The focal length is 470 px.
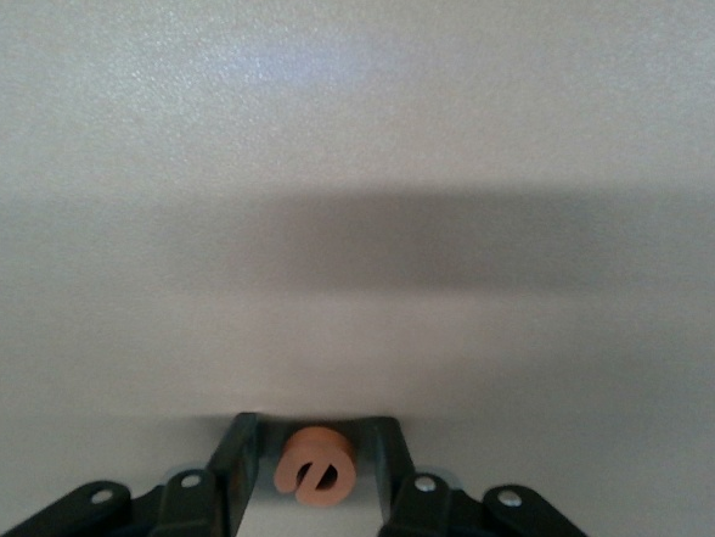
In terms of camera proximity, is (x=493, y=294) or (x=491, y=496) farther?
(x=493, y=294)

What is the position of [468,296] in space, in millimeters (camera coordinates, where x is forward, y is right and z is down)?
(144, 34, 9)

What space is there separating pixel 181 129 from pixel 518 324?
0.12 meters

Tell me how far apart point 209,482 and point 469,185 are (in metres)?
0.10

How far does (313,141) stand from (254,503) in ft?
0.41

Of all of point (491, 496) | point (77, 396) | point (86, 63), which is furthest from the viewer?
point (77, 396)

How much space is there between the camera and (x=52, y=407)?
6.07 inches

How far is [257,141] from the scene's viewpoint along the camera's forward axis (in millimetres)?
134

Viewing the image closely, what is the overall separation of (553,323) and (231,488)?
10.6 cm

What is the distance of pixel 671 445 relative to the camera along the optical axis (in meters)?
0.15

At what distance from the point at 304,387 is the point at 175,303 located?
49 mm

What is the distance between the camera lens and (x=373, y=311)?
145mm

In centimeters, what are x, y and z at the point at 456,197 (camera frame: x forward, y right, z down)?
(13.7, 2.9, -2.0)

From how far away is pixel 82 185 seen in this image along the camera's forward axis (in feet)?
0.45

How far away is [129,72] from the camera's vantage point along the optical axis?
5.13 inches

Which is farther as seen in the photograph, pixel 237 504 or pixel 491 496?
pixel 237 504

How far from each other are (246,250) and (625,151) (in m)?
0.11

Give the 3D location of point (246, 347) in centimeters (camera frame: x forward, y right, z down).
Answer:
(14.9, -3.5, 2.5)

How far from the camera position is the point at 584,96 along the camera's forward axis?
131 mm

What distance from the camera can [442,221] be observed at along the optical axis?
13.9cm

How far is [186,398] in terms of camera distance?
15.3 centimetres

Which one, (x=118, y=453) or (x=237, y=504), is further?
(x=118, y=453)

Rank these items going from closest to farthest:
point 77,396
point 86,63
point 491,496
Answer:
point 491,496
point 86,63
point 77,396
